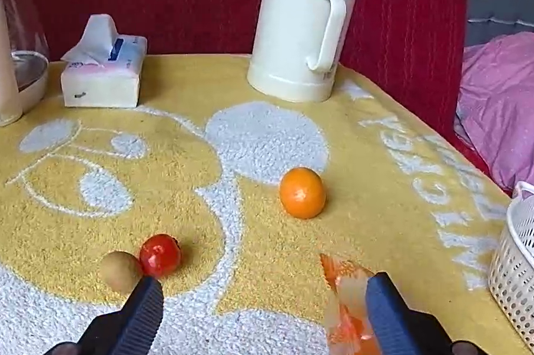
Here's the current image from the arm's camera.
The orange @ 302,191 sits 29.2 cm from the camera.
The width across the orange @ 302,191 works out to 3.8 cm.
The tissue box is at a depth of 37.1 cm.
